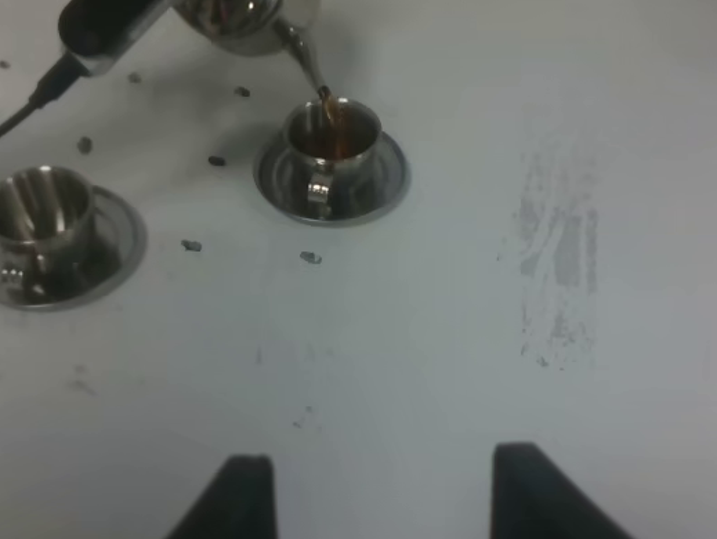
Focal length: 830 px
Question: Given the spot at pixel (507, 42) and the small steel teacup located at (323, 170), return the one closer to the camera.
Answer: the small steel teacup located at (323, 170)

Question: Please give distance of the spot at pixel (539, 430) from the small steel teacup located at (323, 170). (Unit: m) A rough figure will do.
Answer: approximately 0.19 meters

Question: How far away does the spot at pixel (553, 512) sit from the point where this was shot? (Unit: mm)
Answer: approximately 95 millimeters

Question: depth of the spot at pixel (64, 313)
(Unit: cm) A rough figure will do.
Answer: approximately 45 centimeters

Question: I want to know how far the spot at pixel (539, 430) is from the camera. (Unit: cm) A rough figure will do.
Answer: approximately 41 centimeters

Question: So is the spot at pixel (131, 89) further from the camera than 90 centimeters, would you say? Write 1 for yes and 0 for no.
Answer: 0

